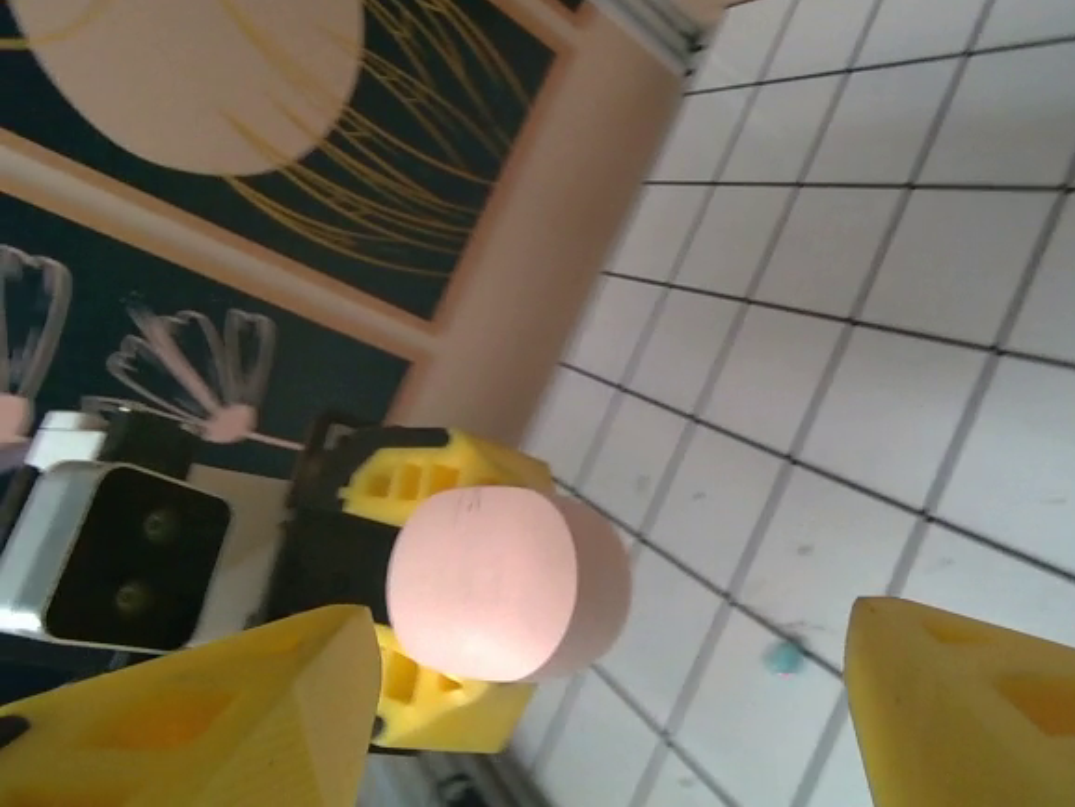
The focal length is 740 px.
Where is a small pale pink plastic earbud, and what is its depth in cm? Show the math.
Pixel: (510, 579)
Edges: (508, 488), (508, 681)
Size in the image = 681 − 488 = 193 px
True size ≈ 3.9 cm
Depth = focal length × true size / size in the image = 740 × 3.9 / 193 = 15.0 cm
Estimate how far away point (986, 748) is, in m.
0.061
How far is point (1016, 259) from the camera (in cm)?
41.7
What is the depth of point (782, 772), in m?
0.411
